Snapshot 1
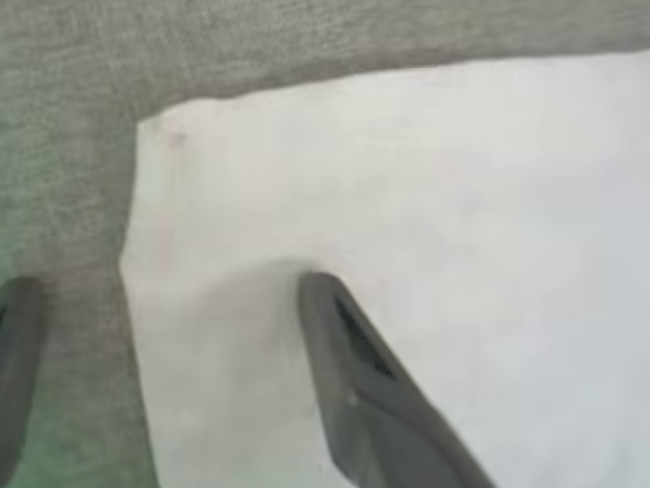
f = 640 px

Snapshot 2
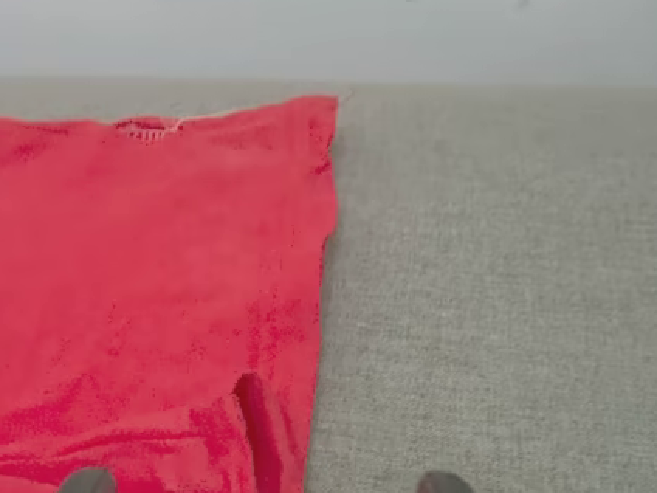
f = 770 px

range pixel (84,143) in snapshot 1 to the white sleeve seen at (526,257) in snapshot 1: 9 cm
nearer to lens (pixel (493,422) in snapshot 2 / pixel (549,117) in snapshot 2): pixel (493,422) in snapshot 2
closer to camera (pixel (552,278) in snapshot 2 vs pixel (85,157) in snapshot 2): pixel (552,278) in snapshot 2
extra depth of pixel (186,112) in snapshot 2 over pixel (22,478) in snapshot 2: 14 cm
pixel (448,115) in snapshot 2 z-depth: 31 cm
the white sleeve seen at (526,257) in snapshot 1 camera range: 14 cm
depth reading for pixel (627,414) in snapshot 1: 14 cm
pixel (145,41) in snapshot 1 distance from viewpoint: 13 cm
